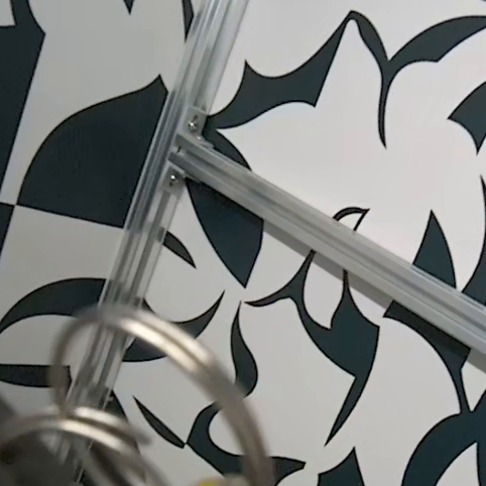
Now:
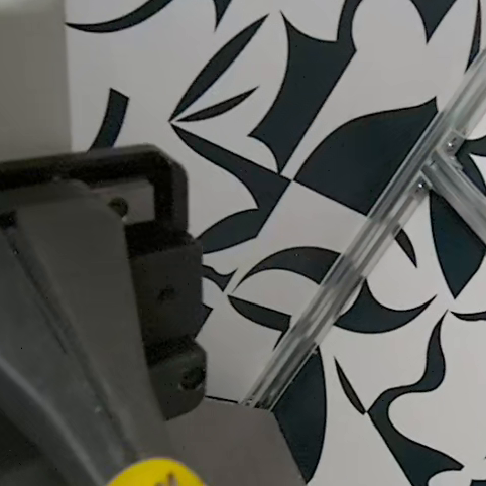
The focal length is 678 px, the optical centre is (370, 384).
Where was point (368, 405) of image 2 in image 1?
[185, 435]
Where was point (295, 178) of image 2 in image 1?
[19, 202]
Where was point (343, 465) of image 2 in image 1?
out of view
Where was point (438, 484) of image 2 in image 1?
out of view
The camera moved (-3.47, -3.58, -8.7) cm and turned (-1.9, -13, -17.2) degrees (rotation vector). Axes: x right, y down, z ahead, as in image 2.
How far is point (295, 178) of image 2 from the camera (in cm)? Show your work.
Match in image 1: (19, 202)
Lens distortion: small, but non-square pixels can throw off triangulation
Depth by eye ≈ 82.1 cm
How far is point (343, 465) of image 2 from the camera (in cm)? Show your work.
Match in image 1: out of view, so can't triangulate
Depth by eye ≈ 91.6 cm
